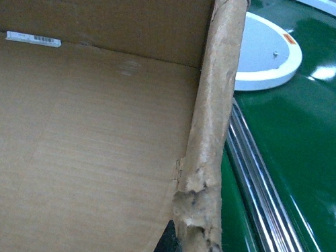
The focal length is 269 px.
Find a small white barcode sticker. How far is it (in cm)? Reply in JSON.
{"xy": [34, 40], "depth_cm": 32.7}
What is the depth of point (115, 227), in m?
0.25
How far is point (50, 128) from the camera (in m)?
0.28
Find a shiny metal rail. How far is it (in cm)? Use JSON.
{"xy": [261, 200], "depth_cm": 50.0}
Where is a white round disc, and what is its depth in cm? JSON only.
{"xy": [267, 56], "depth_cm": 99.1}
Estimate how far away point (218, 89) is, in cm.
9.3
